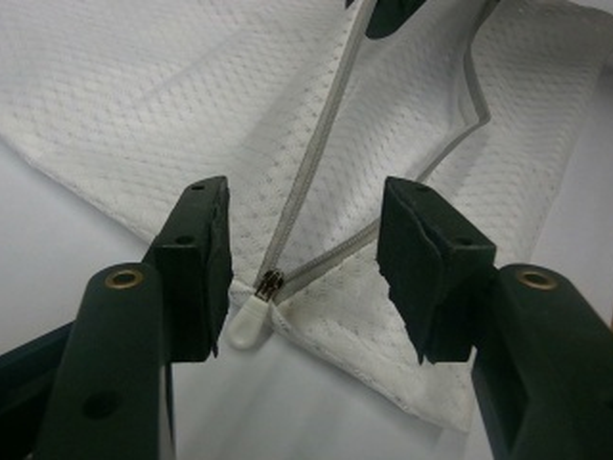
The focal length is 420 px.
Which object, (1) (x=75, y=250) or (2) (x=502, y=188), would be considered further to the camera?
(2) (x=502, y=188)

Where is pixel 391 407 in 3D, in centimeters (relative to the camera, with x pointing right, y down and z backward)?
(2.9, 6.1, -14.5)

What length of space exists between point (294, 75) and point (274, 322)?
0.131 meters

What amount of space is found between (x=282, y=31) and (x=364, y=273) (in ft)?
0.498

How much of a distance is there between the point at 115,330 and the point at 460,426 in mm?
128

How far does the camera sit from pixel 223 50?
219 millimetres

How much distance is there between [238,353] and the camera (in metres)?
0.143

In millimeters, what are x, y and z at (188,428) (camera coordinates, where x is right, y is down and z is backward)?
(-37, 63, -129)

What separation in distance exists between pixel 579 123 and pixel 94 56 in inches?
10.46

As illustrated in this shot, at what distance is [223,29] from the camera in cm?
22.7

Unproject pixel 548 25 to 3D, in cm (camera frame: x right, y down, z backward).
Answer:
(15.6, -13.2, -27.7)

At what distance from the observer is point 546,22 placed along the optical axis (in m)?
0.277

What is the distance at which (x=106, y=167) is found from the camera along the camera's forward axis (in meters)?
0.170

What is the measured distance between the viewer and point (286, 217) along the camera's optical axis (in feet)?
0.521

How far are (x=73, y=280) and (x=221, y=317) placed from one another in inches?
3.38

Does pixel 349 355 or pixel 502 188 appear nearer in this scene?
pixel 349 355

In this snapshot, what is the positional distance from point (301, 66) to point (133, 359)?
0.195m

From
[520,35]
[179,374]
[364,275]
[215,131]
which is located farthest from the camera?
[520,35]

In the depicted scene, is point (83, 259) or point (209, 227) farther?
point (83, 259)

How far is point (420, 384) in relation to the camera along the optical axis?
0.492ft

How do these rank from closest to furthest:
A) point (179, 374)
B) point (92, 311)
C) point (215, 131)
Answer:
point (92, 311), point (179, 374), point (215, 131)

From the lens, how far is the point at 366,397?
145mm

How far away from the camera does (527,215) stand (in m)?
0.202
